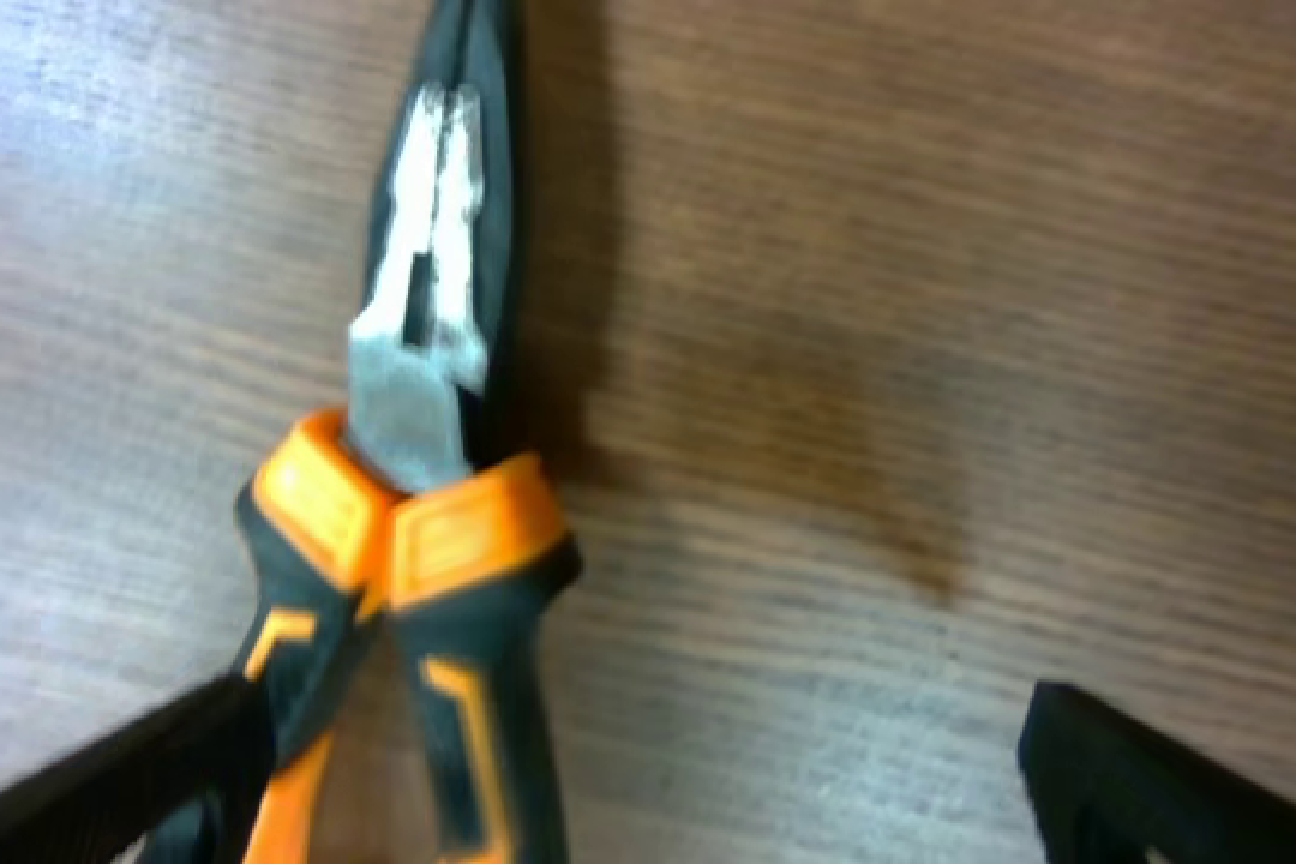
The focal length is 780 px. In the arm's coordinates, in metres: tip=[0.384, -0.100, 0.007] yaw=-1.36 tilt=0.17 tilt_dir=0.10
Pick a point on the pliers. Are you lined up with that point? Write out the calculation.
Pliers: pixel (397, 512)
Where the gripper would land: (645, 631)
Gap right in the picture: about -0.029 m
Gap up in the picture: about 0.025 m
Picture right, in the arm's axes = (cos(yaw), sin(yaw)) = (cos(-1.36), sin(-1.36)) = (0.209, -0.978)
Picture up, in the arm's axes = (-sin(yaw), cos(yaw)) = (0.978, 0.209)
Move = gap right * picture right + gap up * picture up = -0.029 * (0.209, -0.978) + 0.025 * (0.978, 0.209) = (0.018, 0.034) m
New position = tip + move = (0.384, -0.100) + (0.018, 0.034) = (0.402, -0.066) m
Length of the move = sqrt(0.018^2 + 0.034^2) = 0.038 m
Lined up (within 0.02 m)? 0.038 >= 0.02, so no
